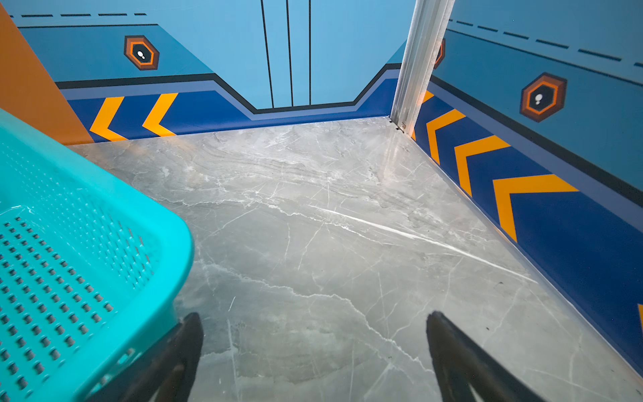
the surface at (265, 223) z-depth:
0.253m
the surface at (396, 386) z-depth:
0.154m
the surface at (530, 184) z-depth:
0.270m
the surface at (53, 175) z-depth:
0.166m
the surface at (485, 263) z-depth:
0.221m
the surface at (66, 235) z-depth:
0.222m
